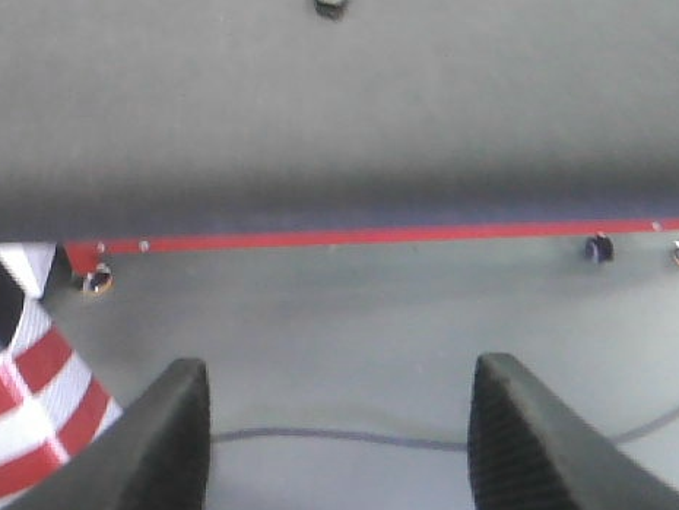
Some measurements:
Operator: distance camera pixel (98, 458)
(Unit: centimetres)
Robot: 8.9
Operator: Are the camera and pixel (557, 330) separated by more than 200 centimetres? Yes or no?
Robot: no
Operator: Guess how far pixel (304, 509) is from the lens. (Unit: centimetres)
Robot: 119.8
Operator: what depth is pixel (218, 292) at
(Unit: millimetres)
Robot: 1540
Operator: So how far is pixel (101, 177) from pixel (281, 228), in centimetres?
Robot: 14.5
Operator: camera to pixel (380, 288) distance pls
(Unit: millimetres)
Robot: 1536
